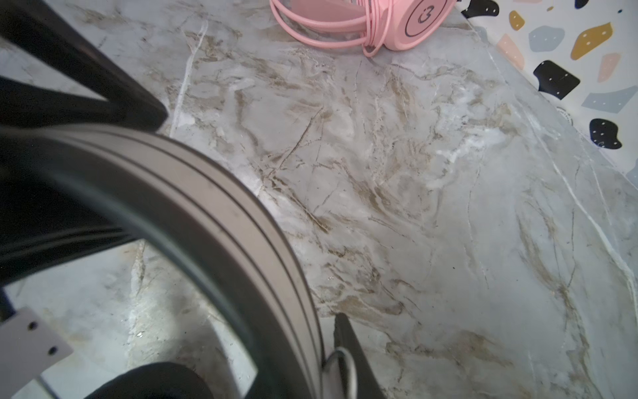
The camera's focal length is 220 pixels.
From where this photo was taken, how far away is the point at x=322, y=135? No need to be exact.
Around 26 centimetres.
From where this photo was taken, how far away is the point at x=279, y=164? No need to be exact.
Around 24 centimetres.
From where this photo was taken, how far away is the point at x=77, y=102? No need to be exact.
Around 8 centimetres.
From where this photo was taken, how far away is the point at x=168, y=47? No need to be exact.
Around 26 centimetres.
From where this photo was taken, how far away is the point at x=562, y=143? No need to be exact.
Around 30 centimetres.
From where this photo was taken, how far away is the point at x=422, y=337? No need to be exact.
Around 21 centimetres.
